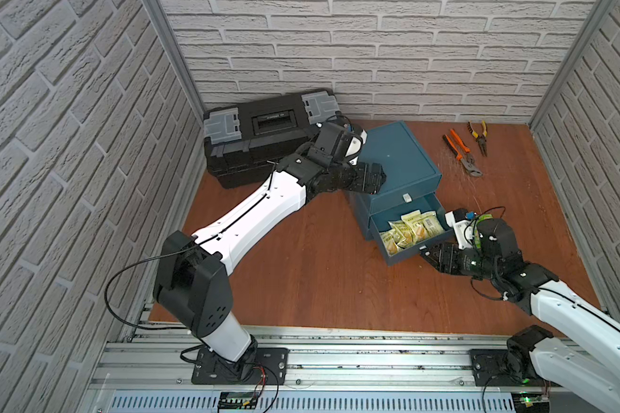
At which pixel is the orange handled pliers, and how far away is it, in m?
(463, 153), 1.145 m
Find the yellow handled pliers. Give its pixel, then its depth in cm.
(482, 139), 118.5 cm
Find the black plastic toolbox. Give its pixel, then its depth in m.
(242, 143), 0.938 m
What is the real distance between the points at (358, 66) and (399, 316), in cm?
73.0
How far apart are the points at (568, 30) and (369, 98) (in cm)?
61.9
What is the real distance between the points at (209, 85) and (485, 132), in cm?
96.0
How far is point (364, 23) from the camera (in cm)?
98.1
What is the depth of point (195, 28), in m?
0.991
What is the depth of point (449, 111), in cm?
123.1
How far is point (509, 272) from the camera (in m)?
0.655
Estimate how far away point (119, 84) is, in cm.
80.7
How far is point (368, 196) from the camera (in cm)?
78.2
